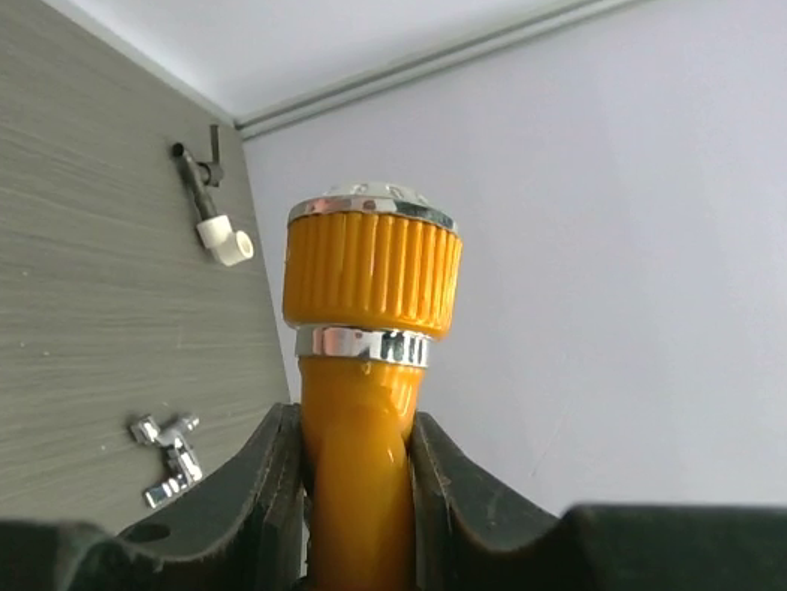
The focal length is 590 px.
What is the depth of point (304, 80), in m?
0.831
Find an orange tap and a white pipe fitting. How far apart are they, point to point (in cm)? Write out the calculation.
Orange tap: pixel (373, 256), depth ≈ 11.6 cm
White pipe fitting: pixel (226, 244), depth ≈ 68.8 cm
Offset in the image plane ≈ 19.6 cm
Depth offset = 68.8 − 11.6 = 57.2 cm
Total distance = √(offset in the image plane² + depth offset²) = √(19.6² + 57.2²) = 60.5 cm
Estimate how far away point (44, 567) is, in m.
0.032
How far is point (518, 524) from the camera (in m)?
0.075
